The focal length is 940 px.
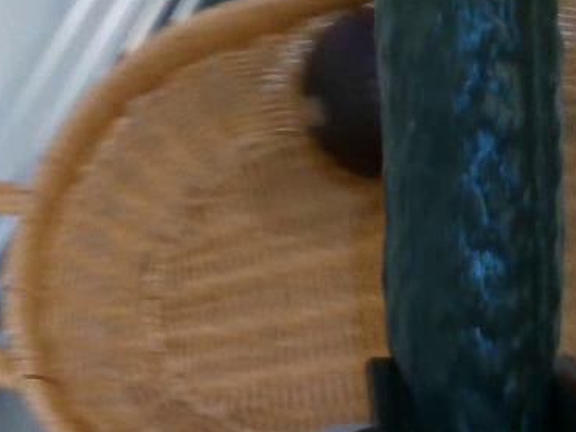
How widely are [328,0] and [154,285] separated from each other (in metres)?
0.176

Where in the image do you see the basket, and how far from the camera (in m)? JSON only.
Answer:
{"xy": [191, 344], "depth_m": 0.486}

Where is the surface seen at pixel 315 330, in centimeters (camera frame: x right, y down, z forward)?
(1.4, 5.8, 47.0)

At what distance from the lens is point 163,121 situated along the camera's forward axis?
51.9 centimetres

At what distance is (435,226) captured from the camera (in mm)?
162

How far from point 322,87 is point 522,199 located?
0.313m

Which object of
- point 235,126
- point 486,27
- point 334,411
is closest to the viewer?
point 486,27

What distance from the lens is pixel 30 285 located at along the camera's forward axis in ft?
1.544

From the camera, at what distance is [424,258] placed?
0.163 meters

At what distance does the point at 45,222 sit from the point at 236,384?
0.427 ft

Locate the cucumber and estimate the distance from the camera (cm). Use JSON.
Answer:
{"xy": [471, 187], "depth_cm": 15.8}

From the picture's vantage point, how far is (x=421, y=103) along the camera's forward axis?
16.2 cm

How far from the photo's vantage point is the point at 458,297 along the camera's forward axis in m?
0.160

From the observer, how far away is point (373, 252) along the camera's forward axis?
18.87 inches

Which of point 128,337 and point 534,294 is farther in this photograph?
point 128,337

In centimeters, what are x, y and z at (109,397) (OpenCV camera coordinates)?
(-8.7, 8.9, 45.8)

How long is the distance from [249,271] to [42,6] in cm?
30.2

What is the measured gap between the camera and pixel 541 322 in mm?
162

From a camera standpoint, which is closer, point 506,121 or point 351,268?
point 506,121
